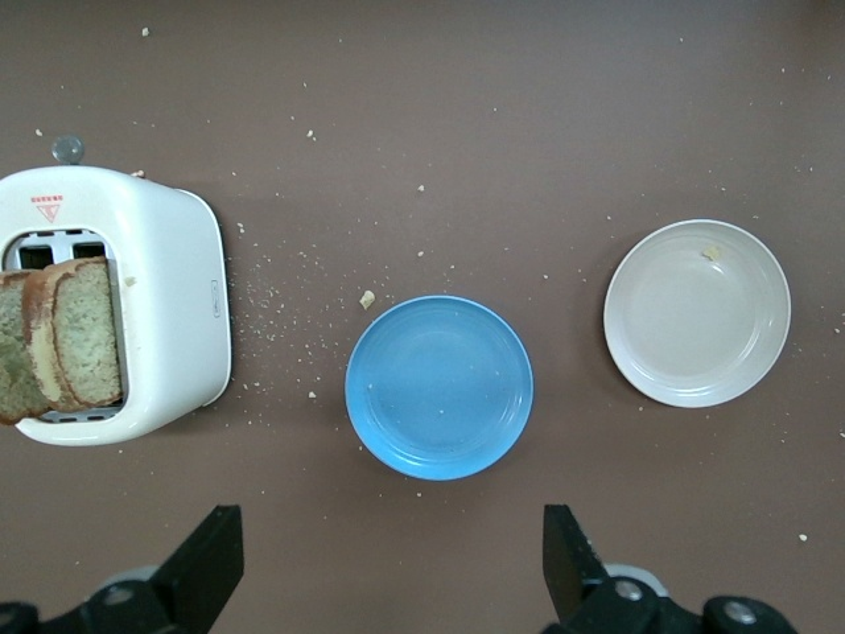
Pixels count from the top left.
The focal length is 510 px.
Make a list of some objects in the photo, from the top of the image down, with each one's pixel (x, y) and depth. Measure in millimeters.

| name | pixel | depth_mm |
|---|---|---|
| white toaster | [161, 245] | 418 |
| white plate | [697, 313] | 545 |
| bread slice | [69, 328] | 359 |
| blue plate | [439, 387] | 558 |
| bread slice | [21, 396] | 370 |

